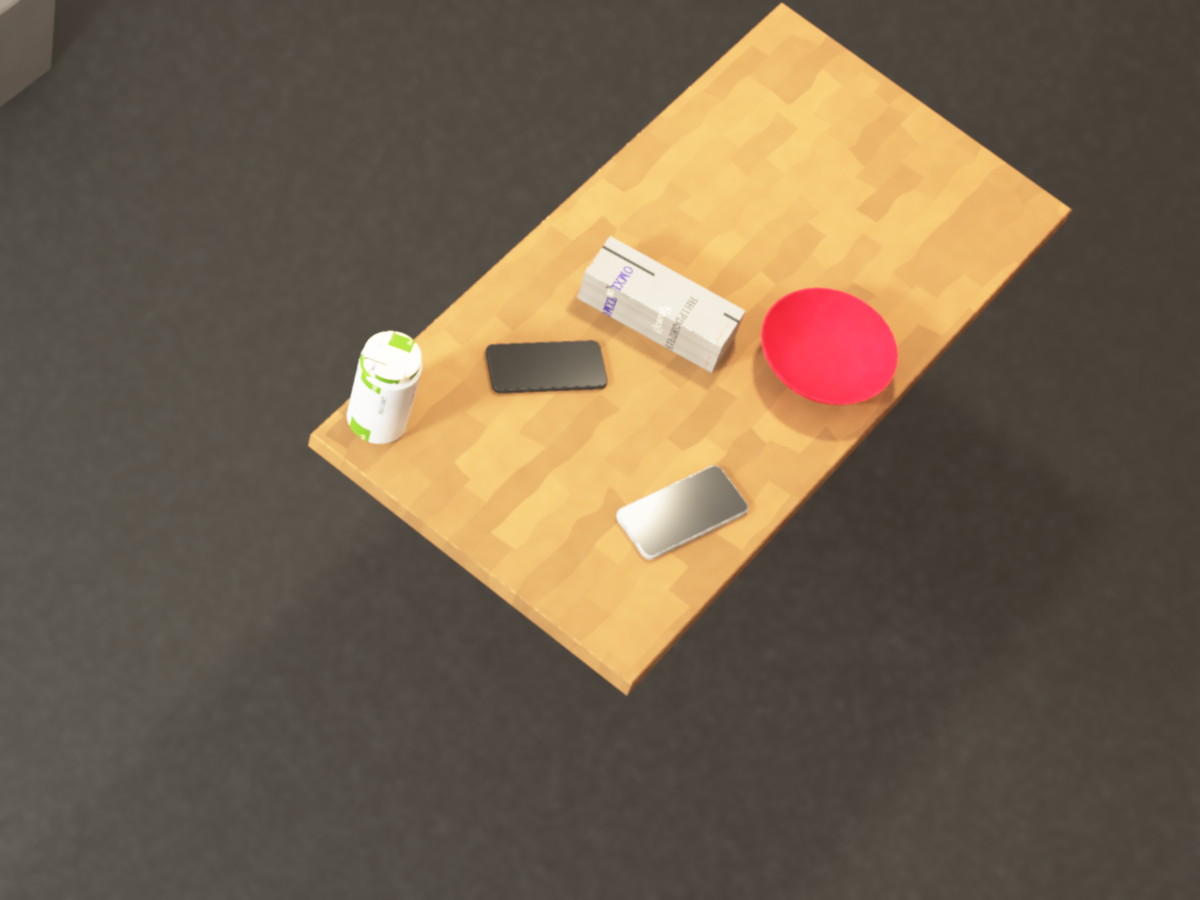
1. Estimate how far the phone near column 546, row 366 lies from the box near column 660, row 304 in the physical scene. I need it in m. Answer in a sentence.
The distance separating the box near column 660, row 304 and the phone near column 546, row 366 is roughly 0.17 m.
2. Looking at this photo, what's the depth of the box near column 660, row 304 in m? Answer in a sentence.
The range from the camera to the box near column 660, row 304 is 3.79 m.
3. Let me know the depth of the bowl near column 829, row 346. I need it in m. Answer in a sentence.
Along the camera's viewing axis, the bowl near column 829, row 346 is 3.88 m out.
4. What's the range from the camera to the surface at column 106, row 388 in m? Answer in a sentence.
Relative to the camera, the surface at column 106, row 388 sits at a depth of 4.39 m.
